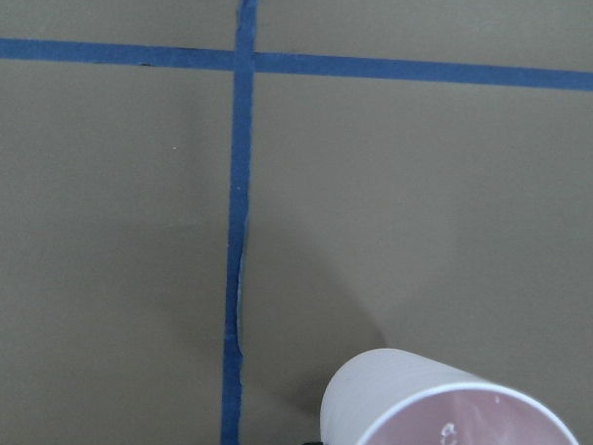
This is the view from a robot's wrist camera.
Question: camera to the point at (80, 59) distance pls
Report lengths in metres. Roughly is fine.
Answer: 0.22 m.

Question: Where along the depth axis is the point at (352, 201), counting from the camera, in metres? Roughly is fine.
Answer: 0.23 m.

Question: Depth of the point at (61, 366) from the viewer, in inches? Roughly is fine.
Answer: 9 in.

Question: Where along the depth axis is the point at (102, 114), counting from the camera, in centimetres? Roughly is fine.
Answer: 22 cm.

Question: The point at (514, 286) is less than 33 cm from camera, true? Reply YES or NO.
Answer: YES.

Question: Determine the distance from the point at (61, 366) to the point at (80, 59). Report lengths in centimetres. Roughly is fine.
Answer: 15 cm.

